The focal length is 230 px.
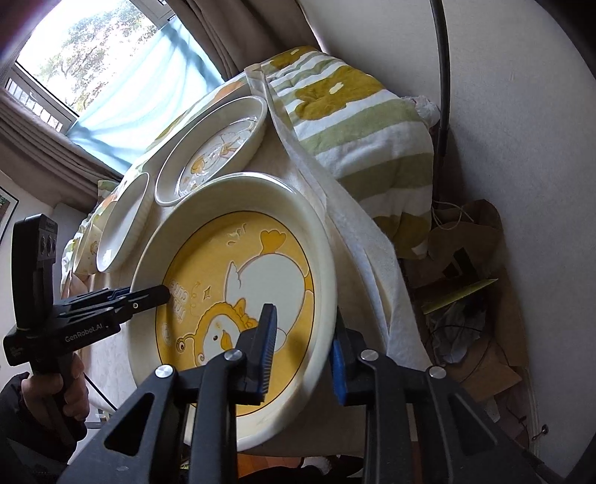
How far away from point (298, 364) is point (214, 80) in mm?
1510

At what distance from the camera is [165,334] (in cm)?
16.6

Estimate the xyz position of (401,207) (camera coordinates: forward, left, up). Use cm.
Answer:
(45.9, -22.6, 10.2)

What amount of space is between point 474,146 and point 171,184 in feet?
2.058

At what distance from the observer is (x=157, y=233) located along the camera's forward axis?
178mm

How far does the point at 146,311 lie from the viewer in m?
0.173

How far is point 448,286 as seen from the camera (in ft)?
2.045

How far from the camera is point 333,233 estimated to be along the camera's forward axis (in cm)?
13.4

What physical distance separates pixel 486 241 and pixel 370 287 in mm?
596

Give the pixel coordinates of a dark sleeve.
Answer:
(15, 420)

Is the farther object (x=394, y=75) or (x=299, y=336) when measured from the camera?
(x=394, y=75)

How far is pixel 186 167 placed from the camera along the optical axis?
27.2 centimetres

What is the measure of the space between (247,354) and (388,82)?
86.6 cm

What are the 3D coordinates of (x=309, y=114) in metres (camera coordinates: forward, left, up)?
(0.481, -0.028, 0.337)

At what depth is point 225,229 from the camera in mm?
173

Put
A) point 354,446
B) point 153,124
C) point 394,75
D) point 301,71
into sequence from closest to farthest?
1. point 354,446
2. point 394,75
3. point 301,71
4. point 153,124

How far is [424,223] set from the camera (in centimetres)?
48.1

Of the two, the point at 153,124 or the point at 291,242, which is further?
the point at 153,124
